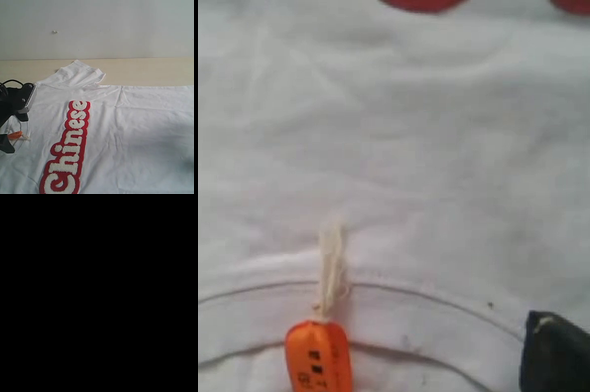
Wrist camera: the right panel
lateral offset of the ribbed collar at (424, 332) from the gripper fingers? Round it. Tell me briefly. -> 2 centimetres right, approximately.
Is the pointing axis of your fingers within 3.1 centimetres of the small orange neck tag at (321, 388)? -> yes
5.3 centimetres forward along the gripper axis — would that still leave it short of the ribbed collar at (424, 332)? -> no
